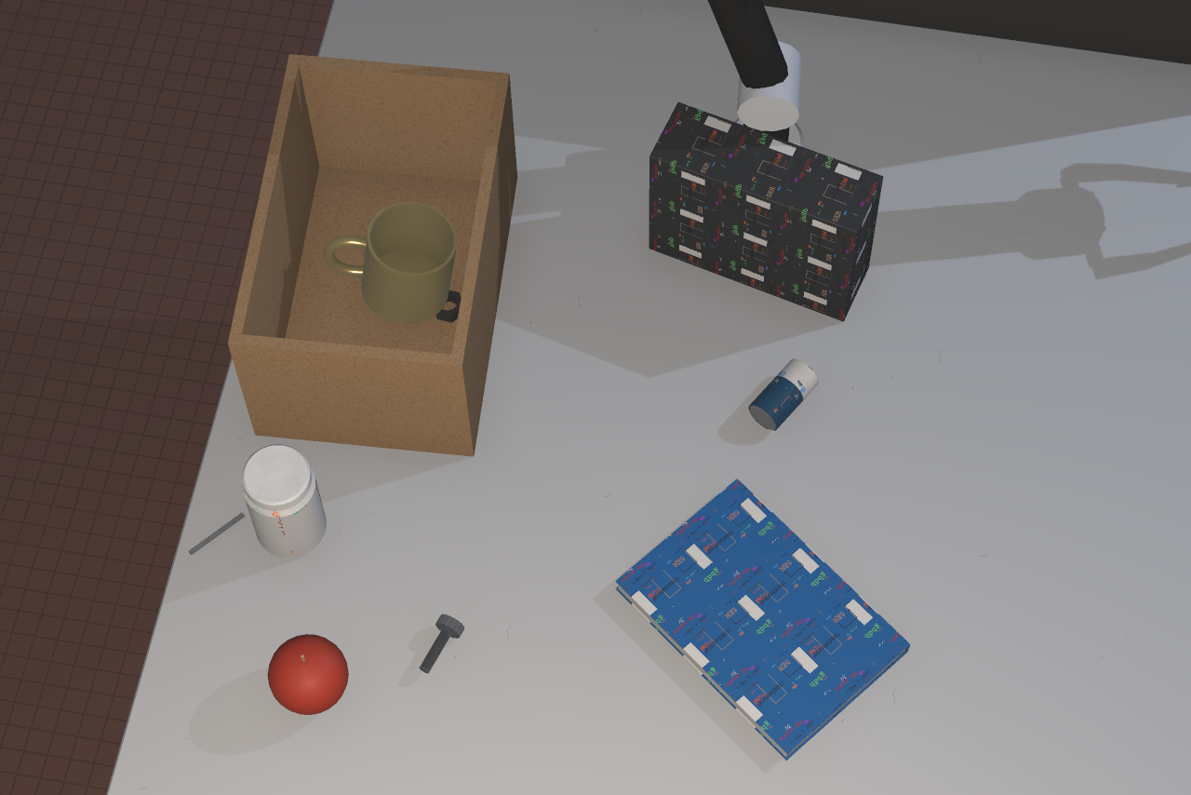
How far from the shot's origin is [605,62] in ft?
8.01

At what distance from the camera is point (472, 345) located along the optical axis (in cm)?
214.8

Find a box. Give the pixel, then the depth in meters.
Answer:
(762, 210), 2.198 meters

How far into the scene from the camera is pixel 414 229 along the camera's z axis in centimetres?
228.4

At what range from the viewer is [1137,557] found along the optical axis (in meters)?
2.19

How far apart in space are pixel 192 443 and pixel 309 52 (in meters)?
0.61

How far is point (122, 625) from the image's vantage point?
303.7 centimetres

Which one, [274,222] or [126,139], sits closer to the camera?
[274,222]

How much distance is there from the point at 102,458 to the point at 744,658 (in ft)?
4.17

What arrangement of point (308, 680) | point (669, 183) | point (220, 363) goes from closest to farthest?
1. point (308, 680)
2. point (669, 183)
3. point (220, 363)

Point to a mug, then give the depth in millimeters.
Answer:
(403, 262), 2308 millimeters

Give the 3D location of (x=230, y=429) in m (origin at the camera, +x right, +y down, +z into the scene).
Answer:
(-0.331, 0.029, 2.258)

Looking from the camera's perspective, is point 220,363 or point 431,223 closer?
point 431,223

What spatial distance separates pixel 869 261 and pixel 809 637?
38.3 cm

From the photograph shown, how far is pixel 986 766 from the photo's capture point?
2098mm

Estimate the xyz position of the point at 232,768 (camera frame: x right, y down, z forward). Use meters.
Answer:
(-0.307, 0.313, 2.107)

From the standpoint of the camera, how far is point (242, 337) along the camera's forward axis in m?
2.11

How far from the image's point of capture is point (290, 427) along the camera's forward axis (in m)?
2.23

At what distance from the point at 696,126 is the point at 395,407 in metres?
0.36
